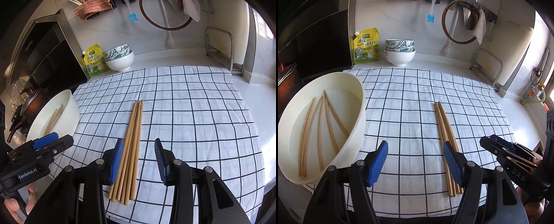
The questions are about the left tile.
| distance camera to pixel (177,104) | 9 inches |
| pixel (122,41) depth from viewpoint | 17 inches |
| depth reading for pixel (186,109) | 9 inches |
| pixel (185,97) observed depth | 10 inches |
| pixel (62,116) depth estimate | 9 inches |
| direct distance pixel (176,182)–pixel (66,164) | 11 inches |
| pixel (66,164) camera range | 8 inches |
